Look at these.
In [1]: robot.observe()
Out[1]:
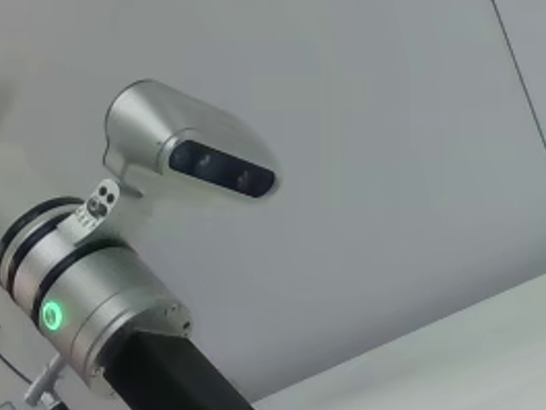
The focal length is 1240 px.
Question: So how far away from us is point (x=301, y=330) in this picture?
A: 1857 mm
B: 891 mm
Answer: B

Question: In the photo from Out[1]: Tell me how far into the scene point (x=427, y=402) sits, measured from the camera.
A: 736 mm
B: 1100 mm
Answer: A

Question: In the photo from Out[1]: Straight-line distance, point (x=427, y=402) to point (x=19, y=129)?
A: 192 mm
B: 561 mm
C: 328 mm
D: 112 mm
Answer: C

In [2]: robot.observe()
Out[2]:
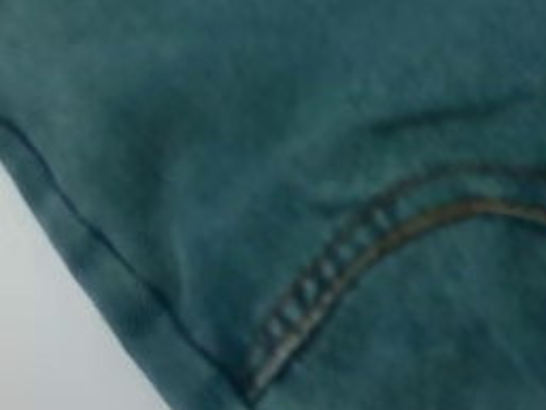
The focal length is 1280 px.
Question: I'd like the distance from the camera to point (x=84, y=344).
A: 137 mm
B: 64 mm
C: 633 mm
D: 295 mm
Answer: D

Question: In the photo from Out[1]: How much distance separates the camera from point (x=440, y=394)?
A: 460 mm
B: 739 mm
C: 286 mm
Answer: B

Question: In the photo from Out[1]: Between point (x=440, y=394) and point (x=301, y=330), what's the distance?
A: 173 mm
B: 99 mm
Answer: A

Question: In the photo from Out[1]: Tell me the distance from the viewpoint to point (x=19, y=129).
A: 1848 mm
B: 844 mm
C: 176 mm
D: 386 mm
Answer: B

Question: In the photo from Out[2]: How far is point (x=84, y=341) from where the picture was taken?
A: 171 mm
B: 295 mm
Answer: B

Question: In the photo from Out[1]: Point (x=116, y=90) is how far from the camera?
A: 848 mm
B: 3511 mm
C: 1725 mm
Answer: A

